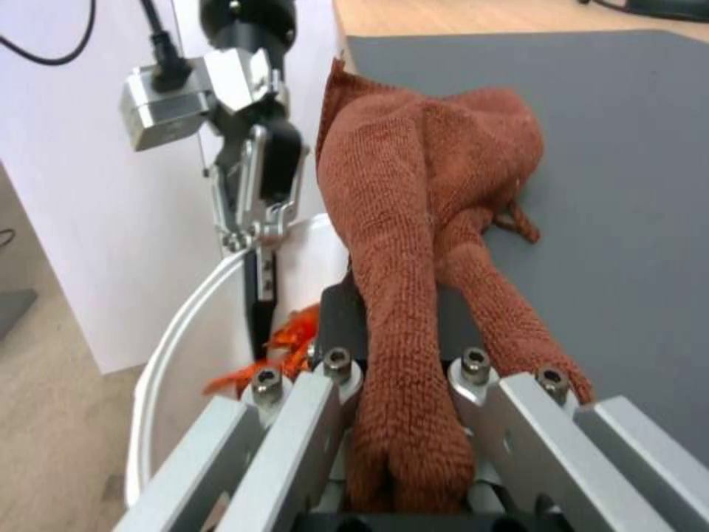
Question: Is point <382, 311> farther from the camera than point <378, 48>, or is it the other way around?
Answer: Point <378, 48> sits farther back.

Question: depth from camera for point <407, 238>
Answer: Around 0.106 metres.

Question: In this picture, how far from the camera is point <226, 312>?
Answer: 0.244 metres from the camera.

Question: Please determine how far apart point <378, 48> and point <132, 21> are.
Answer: About 0.553 metres, straight-line.

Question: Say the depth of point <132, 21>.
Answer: Close to 0.660 metres.

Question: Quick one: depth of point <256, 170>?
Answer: 0.230 metres, roughly.

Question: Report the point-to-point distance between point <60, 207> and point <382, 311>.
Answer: The distance is about 0.962 metres.

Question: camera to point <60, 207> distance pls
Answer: Somewhere near 0.785 metres.

